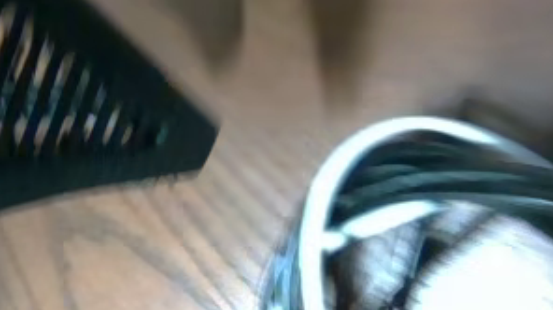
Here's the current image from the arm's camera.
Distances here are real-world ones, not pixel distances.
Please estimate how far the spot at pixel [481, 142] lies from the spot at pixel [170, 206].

0.106 metres

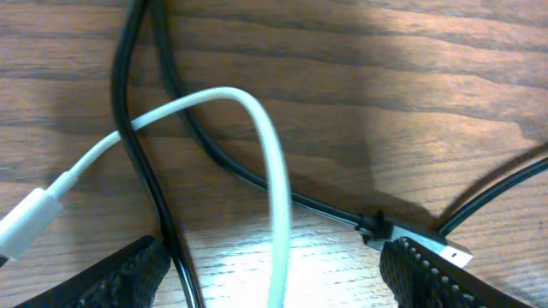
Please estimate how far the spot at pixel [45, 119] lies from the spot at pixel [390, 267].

0.122 metres

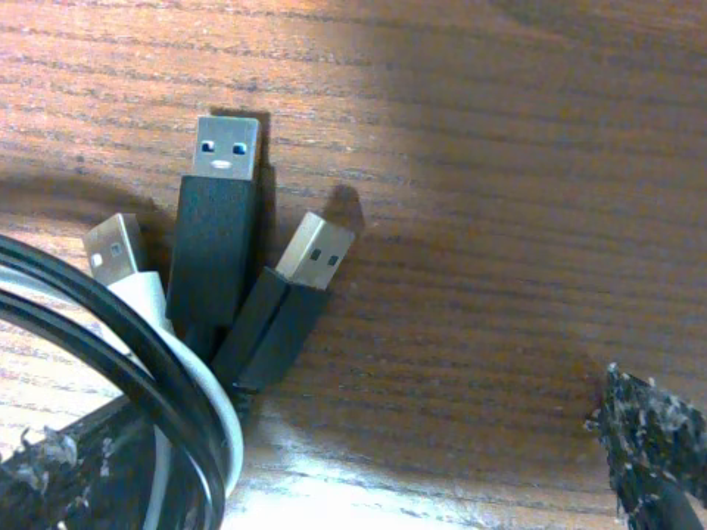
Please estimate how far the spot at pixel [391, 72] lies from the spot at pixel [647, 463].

0.083 metres

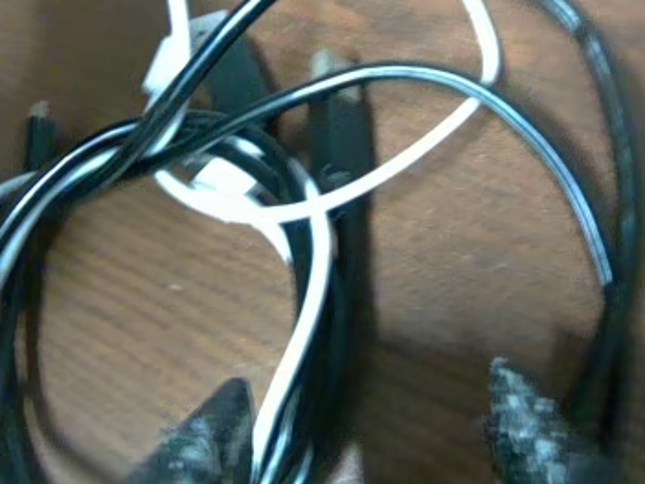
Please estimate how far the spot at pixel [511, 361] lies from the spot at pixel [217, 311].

0.070 metres

